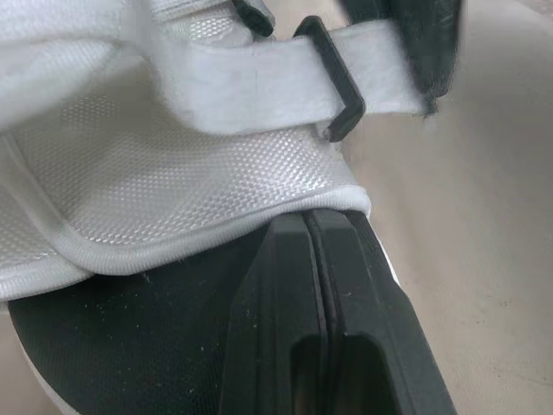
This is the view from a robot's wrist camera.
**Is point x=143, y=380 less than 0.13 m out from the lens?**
Yes

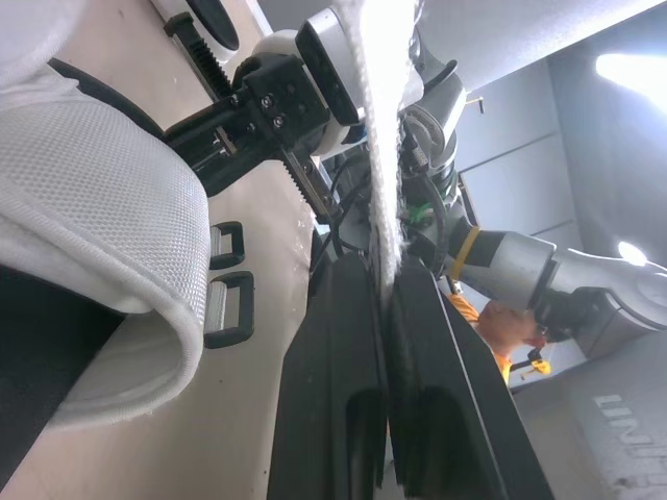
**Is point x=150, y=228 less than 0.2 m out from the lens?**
Yes

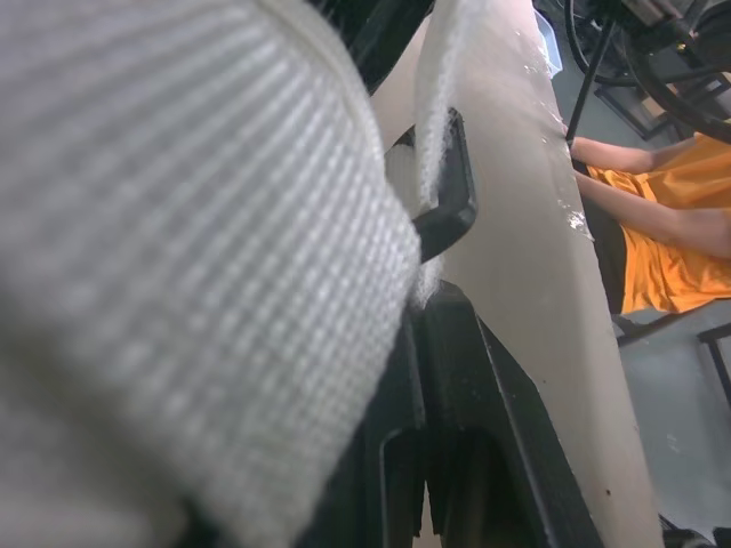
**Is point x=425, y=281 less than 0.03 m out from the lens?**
No

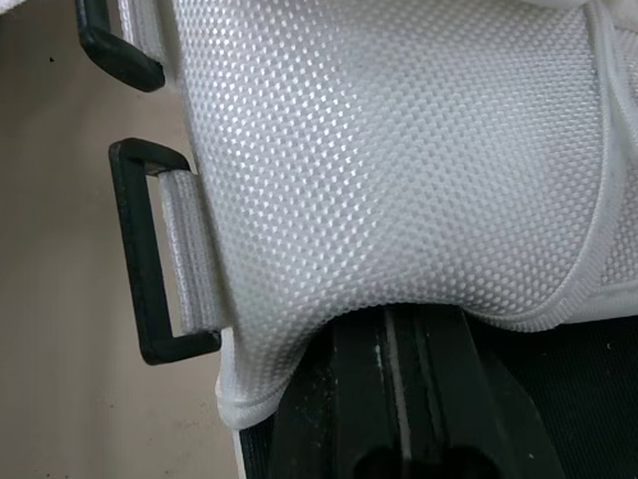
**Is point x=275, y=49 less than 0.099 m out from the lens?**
Yes

